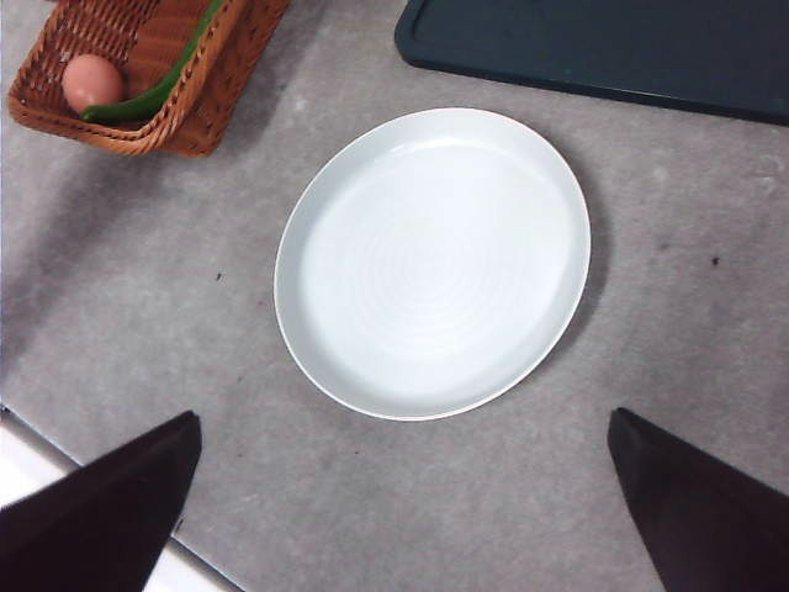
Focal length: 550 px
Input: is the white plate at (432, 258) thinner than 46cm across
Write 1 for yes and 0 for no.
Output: 1
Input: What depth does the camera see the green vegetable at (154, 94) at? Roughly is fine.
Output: 41cm.
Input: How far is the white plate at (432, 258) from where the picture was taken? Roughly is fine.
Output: 33cm.
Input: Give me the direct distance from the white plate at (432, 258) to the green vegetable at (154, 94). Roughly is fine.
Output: 25cm.
